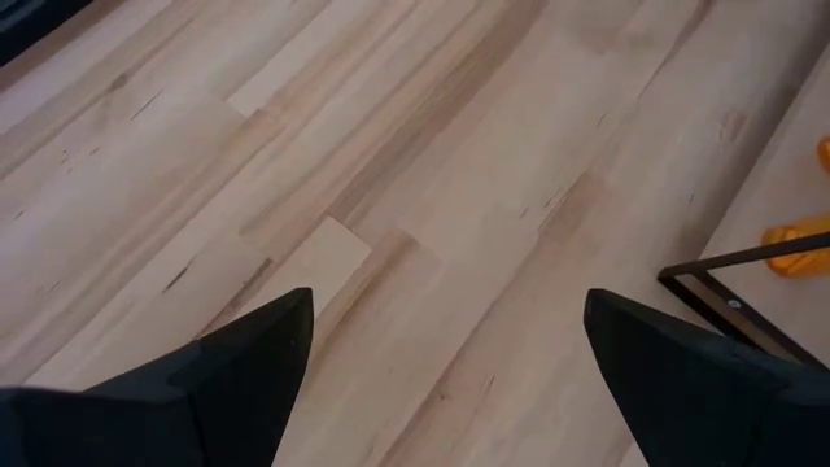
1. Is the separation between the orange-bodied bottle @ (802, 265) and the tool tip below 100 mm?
Nope
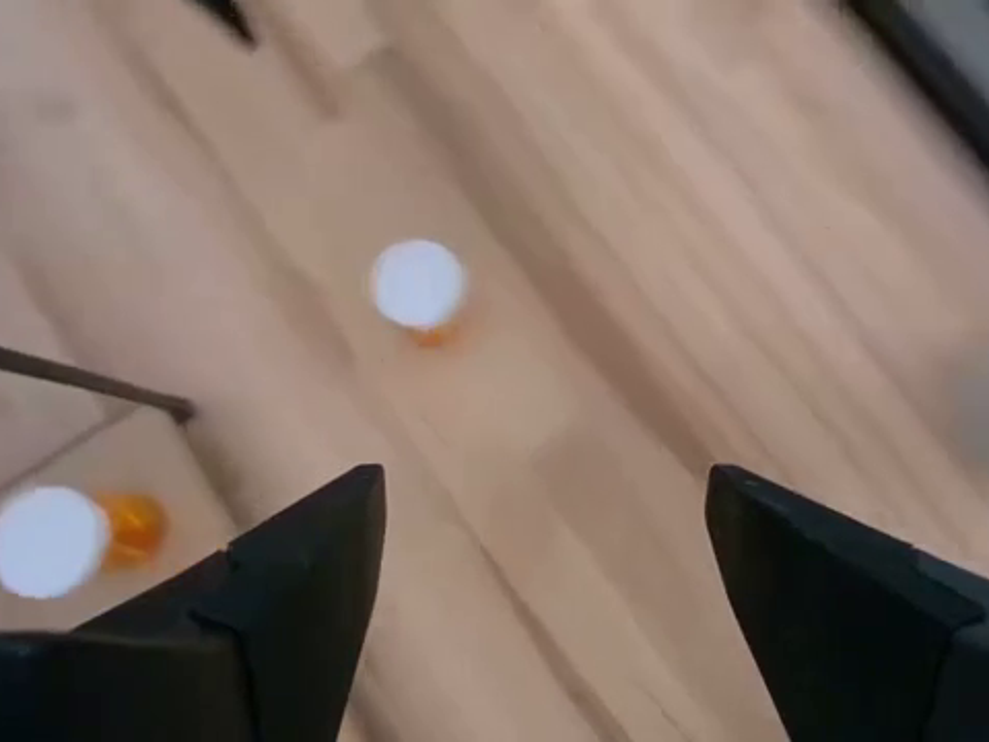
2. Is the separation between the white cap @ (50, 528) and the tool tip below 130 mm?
Nope
